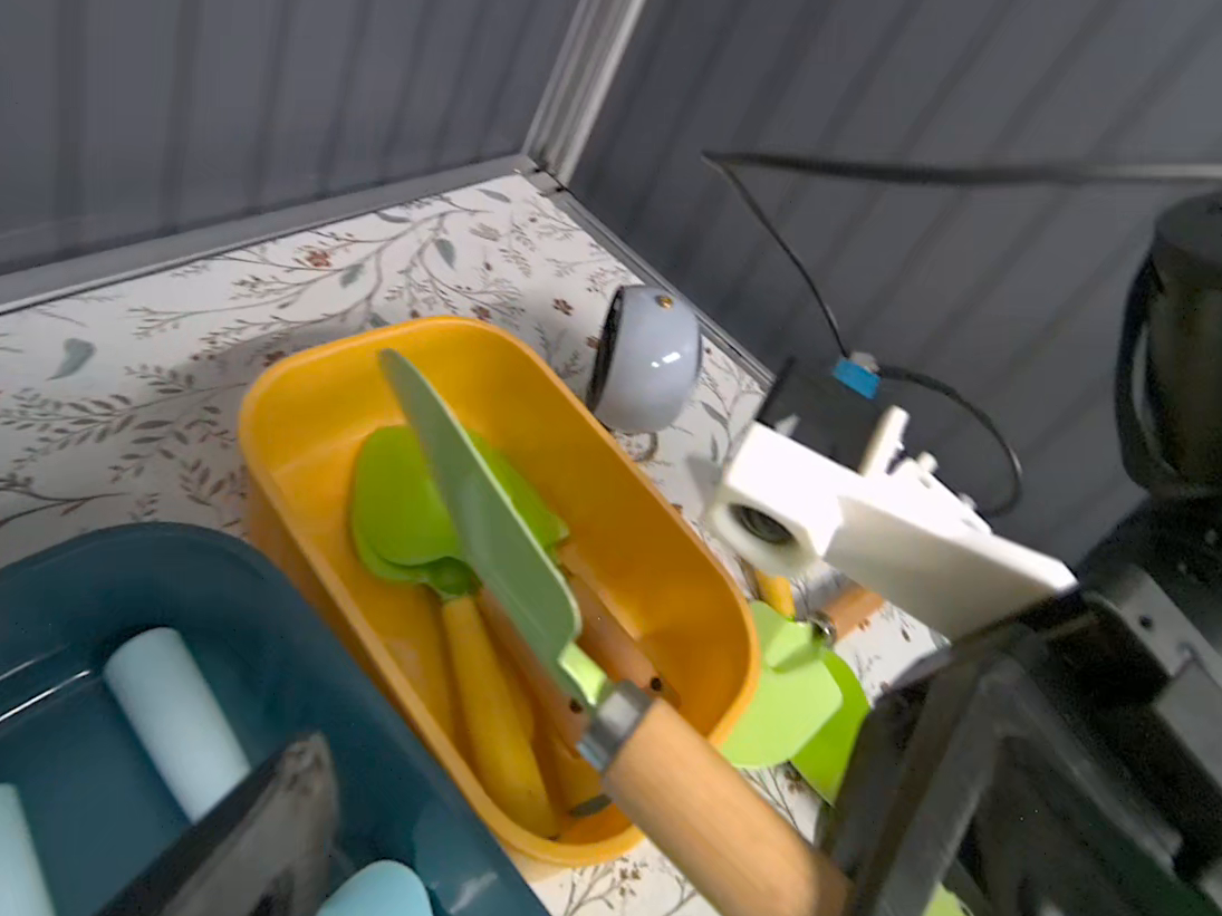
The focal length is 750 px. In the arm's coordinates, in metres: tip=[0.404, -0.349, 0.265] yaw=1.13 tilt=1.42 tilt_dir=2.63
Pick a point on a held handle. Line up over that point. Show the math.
Held handle: at (693, 815)
Where the gripper would land: below the image
Gap right in the image ≈ 0.037 m
Gap up in the image ≈ 0.024 m
Image right, in the arm's axes = (cos(yaw), sin(yaw)) = (cos(1.13), sin(1.13)) = (0.427, 0.904)
Image up, in the arm's axes = (-sin(yaw), cos(yaw)) = (-0.904, 0.427)
Move = gap right * image right + gap up * image up = 0.037 * (0.427, 0.904) + 0.024 * (-0.904, 0.427) = (-0.006, 0.044) m
Goal = tip + move = (0.404, -0.349) + (-0.006, 0.044) = (0.398, -0.305) m
Length of the move = sqrt((-0.006)^2 + 0.044^2) = 0.044 m
Lined up before moving (within 0.02 m)? 0.044 >= 0.02, so no
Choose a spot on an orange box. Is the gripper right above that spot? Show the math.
Orange box: at (298, 420)
Where the gripper would land: below the image
Gap right in the image ≈ -0.090 m
Gap up in the image ≈ 0.226 m
Image right, in the arm's axes = (cos(yaw), sin(yaw)) = (cos(1.13), sin(1.13)) = (0.427, 0.904)
Image up, in the arm's axes = (-sin(yaw), cos(yaw)) = (-0.904, 0.427)
Move = gap right * image right + gap up * image up = -0.090 * (0.427, 0.904) + 0.226 * (-0.904, 0.427) = (-0.243, 0.015) m
Goal = tip + move = (0.404, -0.349) + (-0.243, 0.015) = (0.161, -0.334) m
Length of the move = sqrt((-0.243)^2 + 0.015^2) = 0.243 m
Lined up (within 0.02 m)? 0.243 >= 0.02, so no
